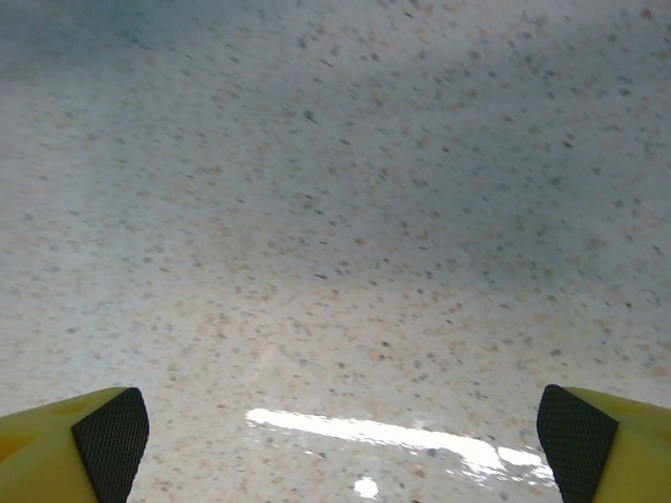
Identify the one closer to the camera: point (307, 135) or point (579, 258). -> Point (579, 258)
What's the depth to point (560, 261)? -> 14.0 centimetres
Report the depth value at point (542, 109). -> 14.1 centimetres
Which one is closer up, point (365, 277) or point (83, 134)? -> Point (365, 277)
What distance is point (308, 150) from the camera at? -> 17.4 centimetres
Distance, point (579, 258) to point (542, 109)? -> 5.3 centimetres
